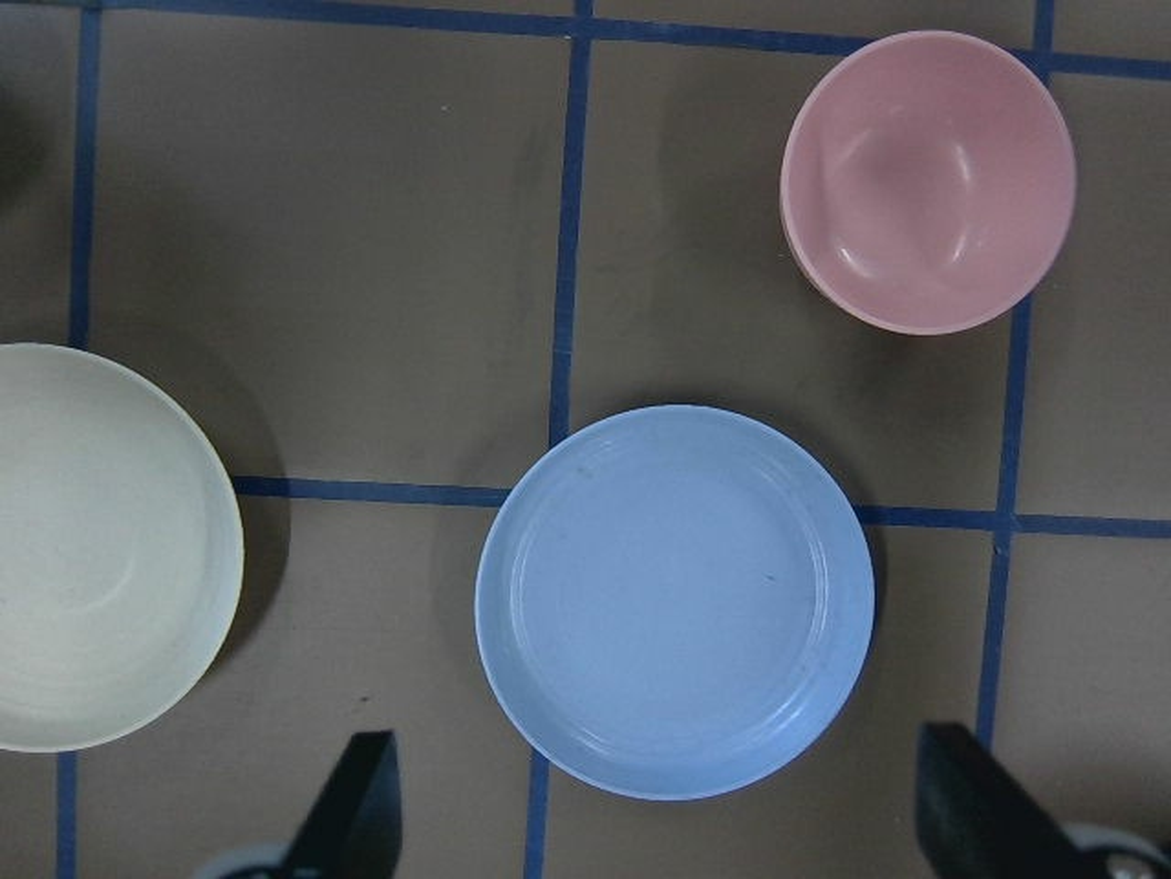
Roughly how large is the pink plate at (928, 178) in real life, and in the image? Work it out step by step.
Real size ≈ 13.5 cm
Edge pixels: (860, 317), (995, 49)
Size in pixels = √((995 − 860)² + (317 − 49)²) = 300 px
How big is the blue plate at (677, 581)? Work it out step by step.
Real size ≈ 20.0 cm
Edge pixels: (476, 603), (871, 603)
Size in pixels = 871 − 476 = 395 px
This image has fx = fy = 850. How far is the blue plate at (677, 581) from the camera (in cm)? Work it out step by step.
Distance = focal length × real size / size in pixels = 850 × 20.0 / 395 = 43.0 cm
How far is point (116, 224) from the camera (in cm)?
42.9
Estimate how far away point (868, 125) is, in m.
0.423
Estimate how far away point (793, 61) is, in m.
0.434
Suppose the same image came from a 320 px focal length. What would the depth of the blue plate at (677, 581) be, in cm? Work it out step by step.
Distance = focal length × real size / size in pixels = 320 × 20.0 / 395 = 16.2 cm
